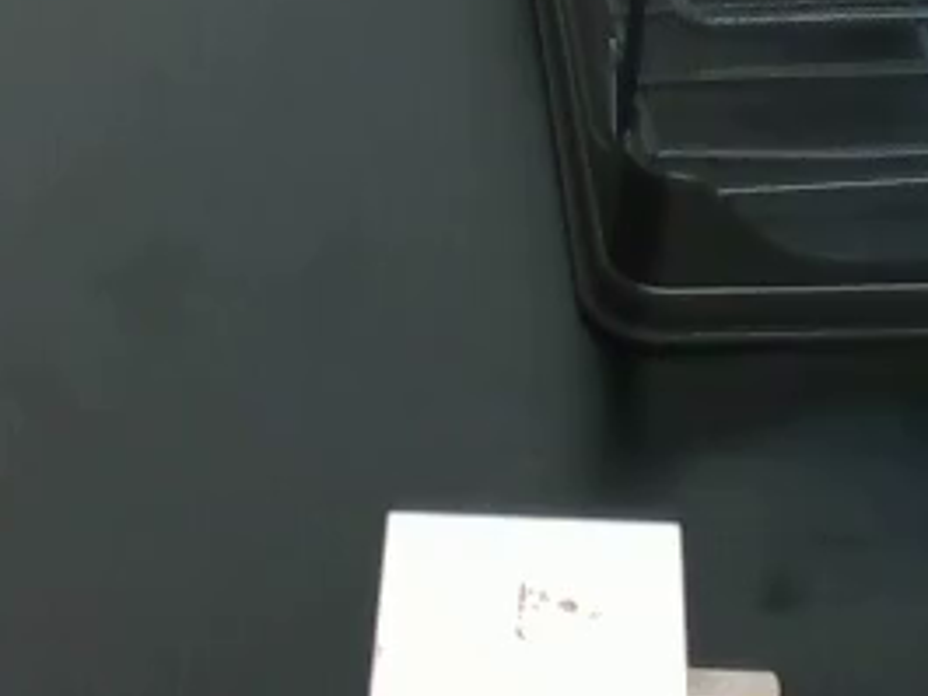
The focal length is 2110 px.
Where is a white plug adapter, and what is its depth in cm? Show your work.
Location: (537, 687)
Edge pixels: (375, 657), (767, 674)
Apparent span = √((767 − 375)² + (674 − 657)²) = 392 px
True span ≈ 6.8 cm
Distance from the camera = focal length × true span / apparent span = 2110 × 6.8 / 392 = 36.6 cm
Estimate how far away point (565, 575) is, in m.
0.36
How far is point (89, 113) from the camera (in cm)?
51.0
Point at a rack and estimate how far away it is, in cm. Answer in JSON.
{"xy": [842, 120], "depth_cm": 49.0}
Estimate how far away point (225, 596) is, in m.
0.39
